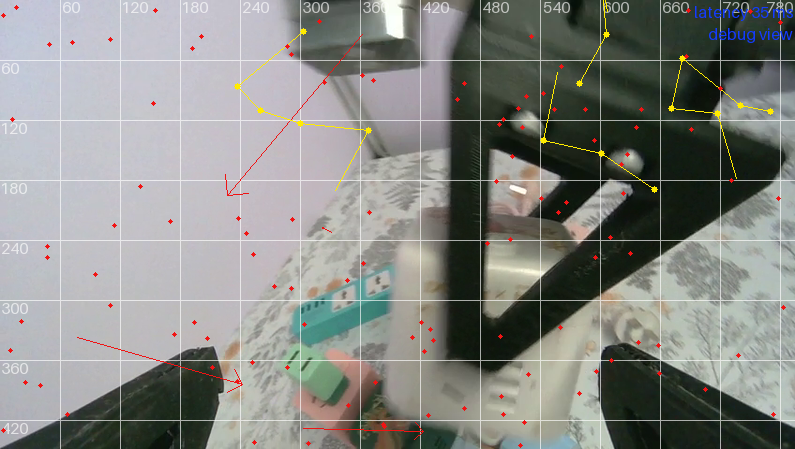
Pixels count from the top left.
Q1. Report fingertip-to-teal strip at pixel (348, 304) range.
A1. 42.5 cm.

